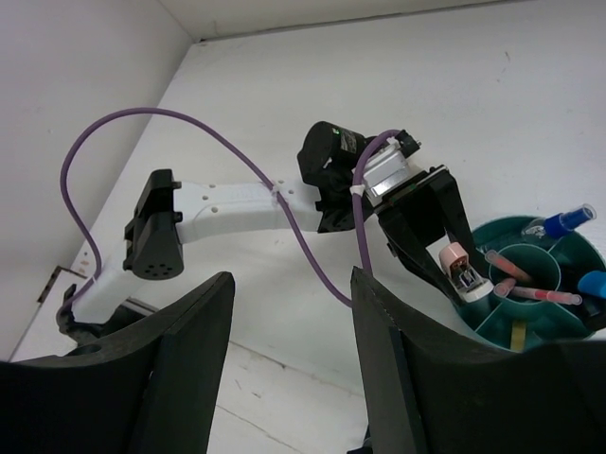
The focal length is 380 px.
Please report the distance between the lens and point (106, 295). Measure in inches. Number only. 21.2
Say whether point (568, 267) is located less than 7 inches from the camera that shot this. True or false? false
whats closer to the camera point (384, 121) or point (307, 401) point (307, 401)
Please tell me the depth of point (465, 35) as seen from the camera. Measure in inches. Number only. 25.9
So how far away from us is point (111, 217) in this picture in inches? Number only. 35.3
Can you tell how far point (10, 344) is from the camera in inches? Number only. 33.4
